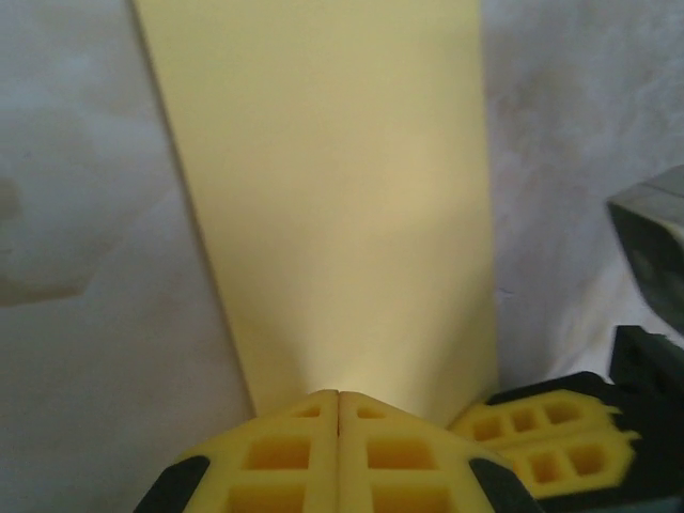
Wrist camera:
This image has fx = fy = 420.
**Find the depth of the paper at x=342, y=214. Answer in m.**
Maybe 0.102 m.

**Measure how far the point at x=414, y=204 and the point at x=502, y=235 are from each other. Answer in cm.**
My estimate is 5.1 cm.

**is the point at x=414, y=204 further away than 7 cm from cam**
Yep.

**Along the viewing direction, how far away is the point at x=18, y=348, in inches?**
2.6 in, roughly.

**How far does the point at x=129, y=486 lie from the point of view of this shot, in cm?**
That's 8.0 cm.

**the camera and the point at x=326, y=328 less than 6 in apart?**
Yep.

